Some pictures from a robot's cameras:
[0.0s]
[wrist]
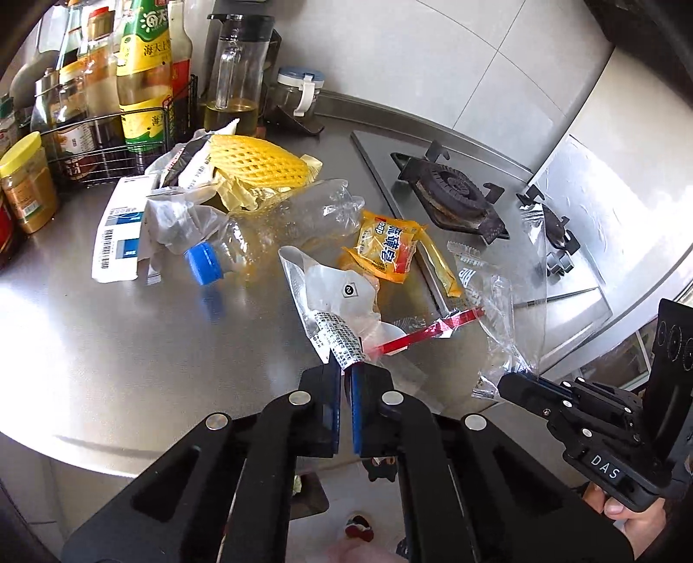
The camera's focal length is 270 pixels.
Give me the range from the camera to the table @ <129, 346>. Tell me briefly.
The depth of the table @ <129, 346> is 0.148 m.
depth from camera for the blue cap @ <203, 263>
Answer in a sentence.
In camera coordinates, the blue cap @ <203, 263> has a depth of 0.168 m.
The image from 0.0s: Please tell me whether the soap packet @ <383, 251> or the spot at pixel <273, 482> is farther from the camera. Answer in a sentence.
Between the soap packet @ <383, 251> and the spot at pixel <273, 482>, the greater distance from the camera belongs to the soap packet @ <383, 251>.
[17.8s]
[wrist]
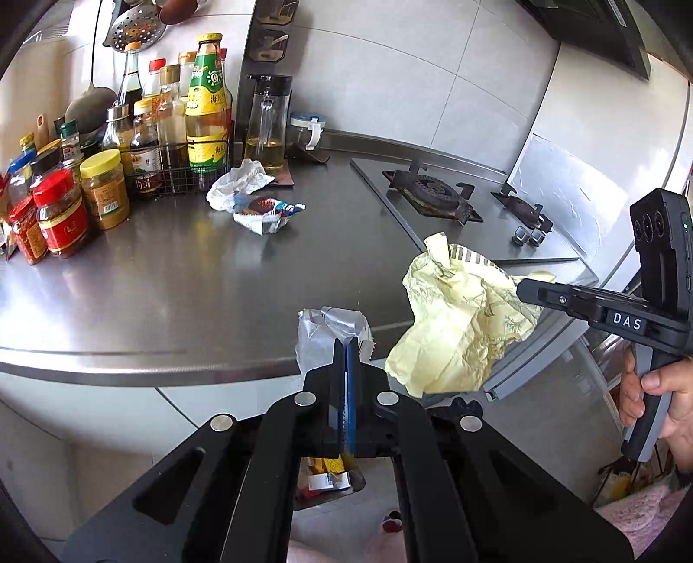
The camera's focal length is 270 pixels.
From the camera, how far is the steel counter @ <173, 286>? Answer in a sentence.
In camera coordinates, the steel counter @ <173, 286> has a depth of 0.251 m.
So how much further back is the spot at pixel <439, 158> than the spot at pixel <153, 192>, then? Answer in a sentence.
The distance from the camera to the spot at pixel <439, 158> exceeds that to the spot at pixel <153, 192> by 0.451 m.
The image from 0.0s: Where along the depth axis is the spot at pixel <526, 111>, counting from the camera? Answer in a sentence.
The estimated depth of the spot at pixel <526, 111> from the camera is 0.558 m.
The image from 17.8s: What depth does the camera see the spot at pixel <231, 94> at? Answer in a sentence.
Seen from the camera, the spot at pixel <231, 94> lies at a depth of 0.400 m.
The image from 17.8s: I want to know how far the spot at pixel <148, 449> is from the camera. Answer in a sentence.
Looking through the camera, the spot at pixel <148, 449> is about 0.525 m away.
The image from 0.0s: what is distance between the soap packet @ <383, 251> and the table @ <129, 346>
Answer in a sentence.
The Euclidean distance from the soap packet @ <383, 251> to the table @ <129, 346> measures 0.236 m.
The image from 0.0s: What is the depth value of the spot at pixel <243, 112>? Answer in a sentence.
The picture puts the spot at pixel <243, 112> at a depth of 0.277 m.
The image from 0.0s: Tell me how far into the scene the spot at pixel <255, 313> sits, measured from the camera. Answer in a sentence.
The camera sees the spot at pixel <255, 313> at a depth of 0.203 m.
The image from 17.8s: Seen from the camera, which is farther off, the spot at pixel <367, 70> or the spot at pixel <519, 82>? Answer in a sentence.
Checking the spot at pixel <367, 70> against the spot at pixel <519, 82>, the farther from the camera turns out to be the spot at pixel <519, 82>.
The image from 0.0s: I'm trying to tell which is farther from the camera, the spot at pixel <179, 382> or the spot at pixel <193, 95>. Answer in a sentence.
Comparing the spot at pixel <193, 95> and the spot at pixel <179, 382>, the more distant object is the spot at pixel <193, 95>.
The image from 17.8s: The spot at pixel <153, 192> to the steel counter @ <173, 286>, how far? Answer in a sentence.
In the real scene, the spot at pixel <153, 192> and the steel counter @ <173, 286> are separated by 0.226 m, point to point.
